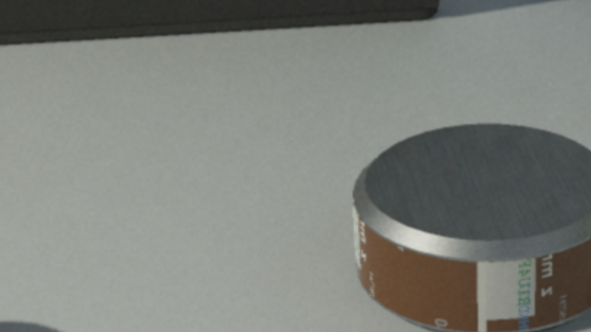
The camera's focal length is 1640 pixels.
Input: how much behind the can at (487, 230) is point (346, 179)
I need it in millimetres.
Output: 106
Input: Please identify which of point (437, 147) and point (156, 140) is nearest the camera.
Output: point (437, 147)
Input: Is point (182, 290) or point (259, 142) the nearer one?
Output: point (182, 290)
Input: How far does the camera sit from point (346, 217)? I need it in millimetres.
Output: 571
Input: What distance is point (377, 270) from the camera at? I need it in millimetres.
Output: 507
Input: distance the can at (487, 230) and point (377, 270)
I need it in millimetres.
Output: 39
